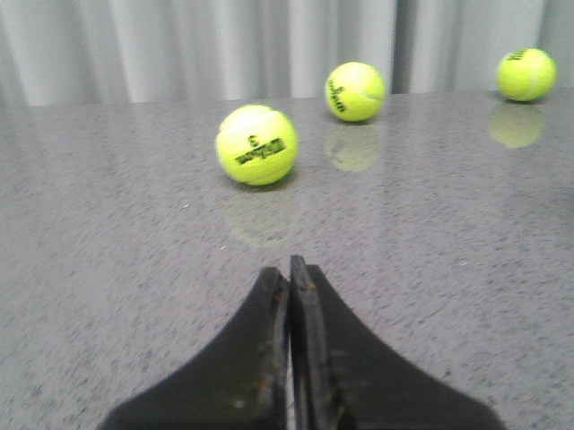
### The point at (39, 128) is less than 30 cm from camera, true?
no

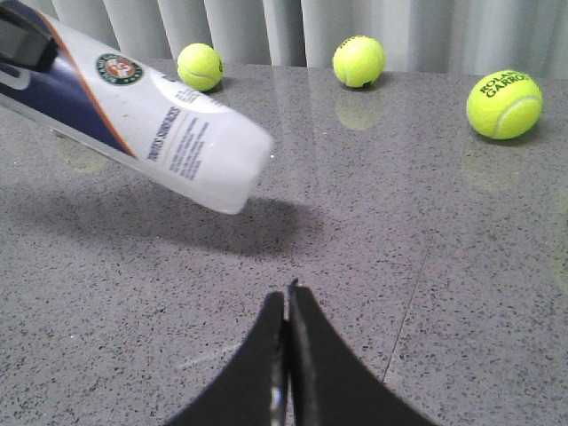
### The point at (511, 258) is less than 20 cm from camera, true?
no

